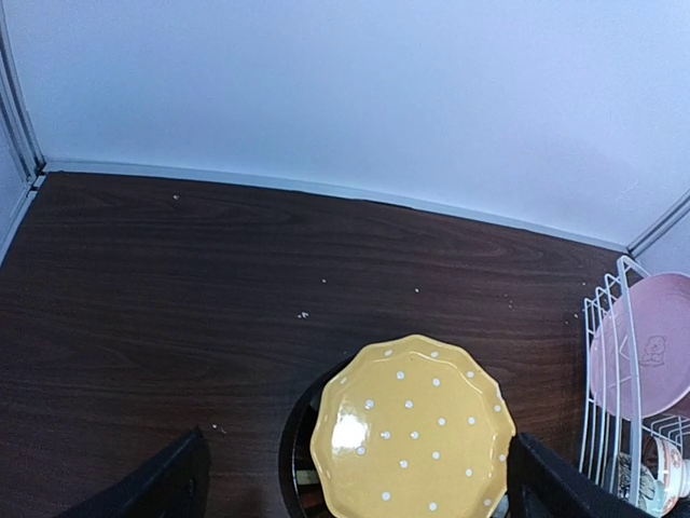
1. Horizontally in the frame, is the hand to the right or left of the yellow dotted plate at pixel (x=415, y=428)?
left
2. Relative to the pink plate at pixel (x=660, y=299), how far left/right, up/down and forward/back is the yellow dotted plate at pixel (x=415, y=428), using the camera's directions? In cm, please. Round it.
left by 32, down by 10 and back by 4
